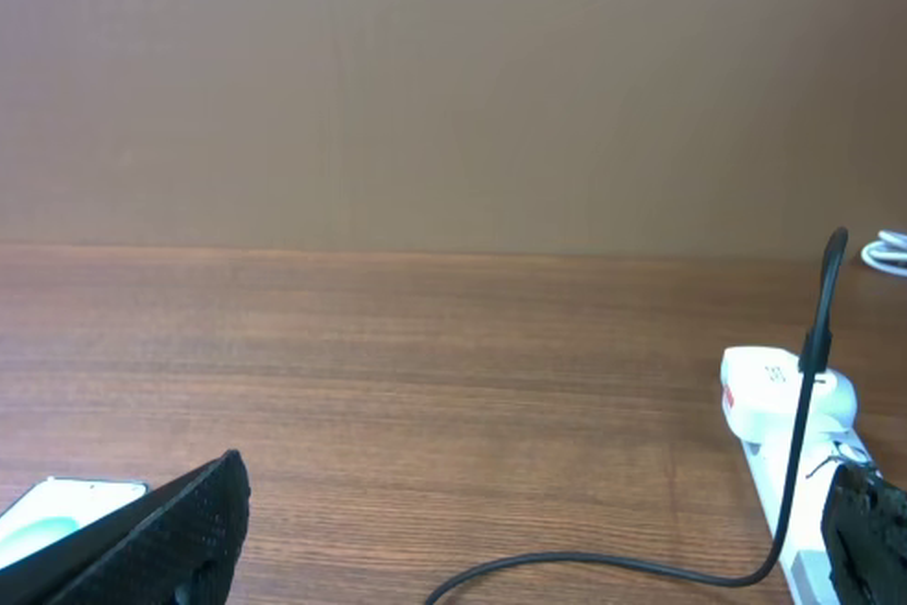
**Question:** For the phone at (x=56, y=498) to have a larger x coordinate than the socket at (x=764, y=393), which way must the x-axis increase across the image: right or left?
**Answer:** Left

**Question:** If a zoomed-in crop is centered on the phone at (x=56, y=498) and I want it on the socket at (x=764, y=393) instead, which way do I slide the crop, right or left?
**Answer:** Right

